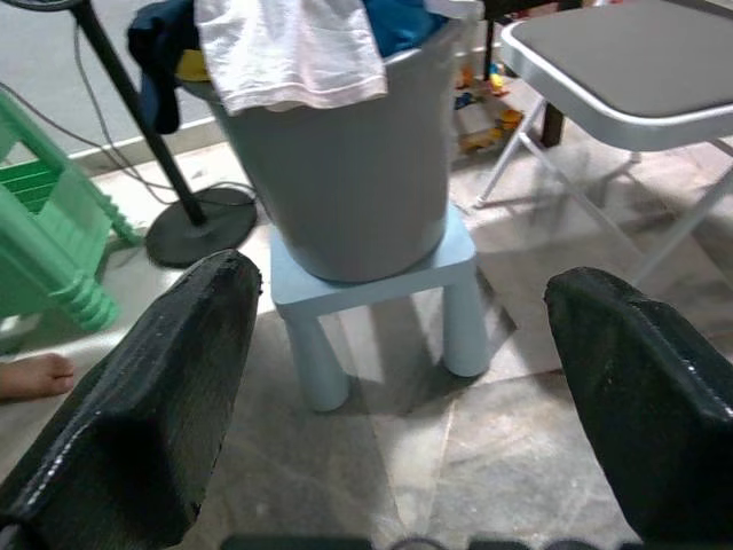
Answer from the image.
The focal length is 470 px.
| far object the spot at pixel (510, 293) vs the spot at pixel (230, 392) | spot at pixel (510, 293) |
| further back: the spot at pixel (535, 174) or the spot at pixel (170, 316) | spot at pixel (535, 174) |
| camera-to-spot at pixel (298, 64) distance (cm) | 35.3 |
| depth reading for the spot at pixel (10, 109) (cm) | 94.7 |
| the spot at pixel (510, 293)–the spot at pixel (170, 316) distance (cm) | 94.4 |
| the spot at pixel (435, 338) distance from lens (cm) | 91.7 |
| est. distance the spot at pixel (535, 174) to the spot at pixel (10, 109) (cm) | 120.1 |
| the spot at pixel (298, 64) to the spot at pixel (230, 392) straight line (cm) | 32.4 |
